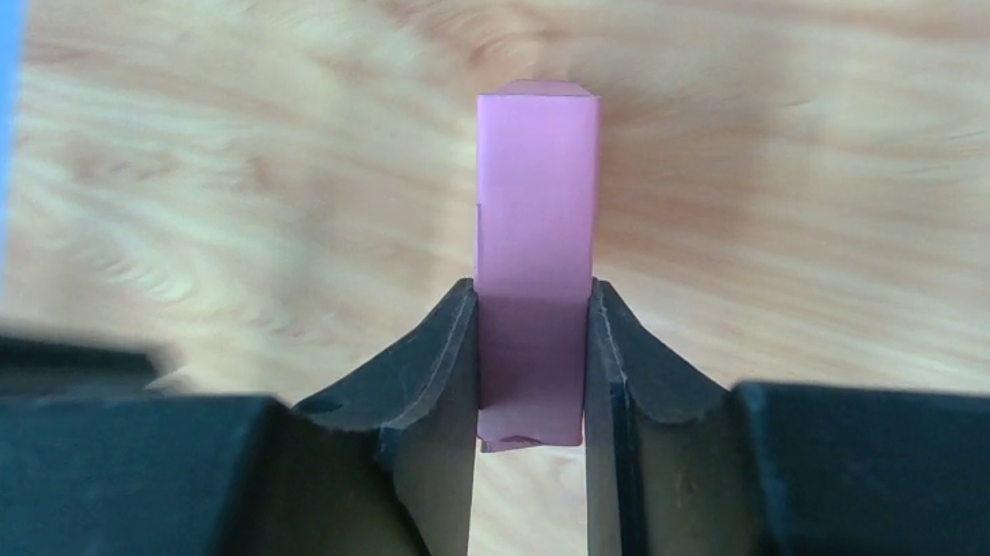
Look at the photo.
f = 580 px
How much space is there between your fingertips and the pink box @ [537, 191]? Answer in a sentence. Measured at the fingertips, my distance to the pink box @ [537, 191] is 3.7cm.
